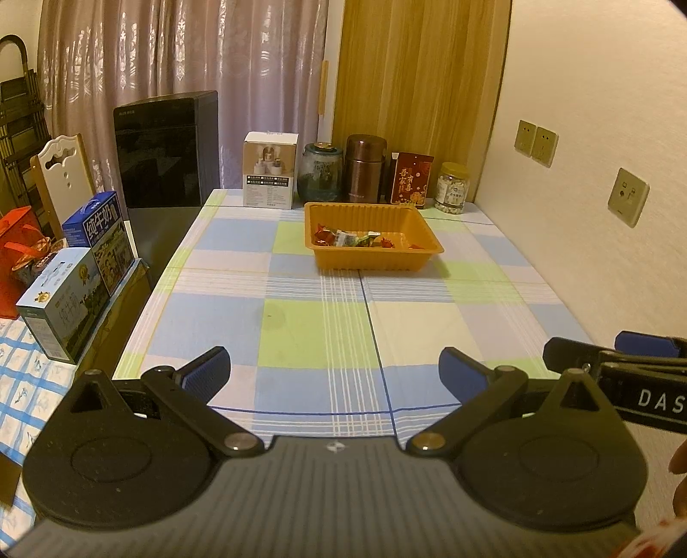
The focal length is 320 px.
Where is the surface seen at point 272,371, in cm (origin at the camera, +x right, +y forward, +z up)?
(-8.8, 42.1, -13.7)

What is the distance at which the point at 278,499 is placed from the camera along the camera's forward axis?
0.044m

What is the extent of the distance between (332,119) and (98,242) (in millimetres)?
788

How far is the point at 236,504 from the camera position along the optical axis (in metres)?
0.042

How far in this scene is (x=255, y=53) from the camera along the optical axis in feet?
4.402

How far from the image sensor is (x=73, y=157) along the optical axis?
1.044 meters

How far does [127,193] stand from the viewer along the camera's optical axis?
3.104ft

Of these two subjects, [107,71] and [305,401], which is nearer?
[305,401]

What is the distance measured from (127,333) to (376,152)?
0.992 metres

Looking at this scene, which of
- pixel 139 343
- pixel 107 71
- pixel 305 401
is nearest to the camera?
pixel 305 401

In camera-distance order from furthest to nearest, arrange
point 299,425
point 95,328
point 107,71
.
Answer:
point 107,71 → point 95,328 → point 299,425

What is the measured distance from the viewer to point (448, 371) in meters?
0.128

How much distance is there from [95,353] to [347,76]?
105.7 centimetres

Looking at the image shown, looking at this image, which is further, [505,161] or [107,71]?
[107,71]

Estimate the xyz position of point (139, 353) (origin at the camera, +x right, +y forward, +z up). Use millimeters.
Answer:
(-293, 405, -121)

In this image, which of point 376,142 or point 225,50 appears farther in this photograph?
point 225,50

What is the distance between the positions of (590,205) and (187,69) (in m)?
1.827

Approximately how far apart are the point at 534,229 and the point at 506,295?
0.813ft

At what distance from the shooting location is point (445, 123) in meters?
0.854

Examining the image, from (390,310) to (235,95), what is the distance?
1496mm

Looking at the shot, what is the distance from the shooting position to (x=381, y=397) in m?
0.405

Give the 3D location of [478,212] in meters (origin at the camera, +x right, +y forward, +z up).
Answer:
(0.460, 0.956, 0.192)

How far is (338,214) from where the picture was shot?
749 mm
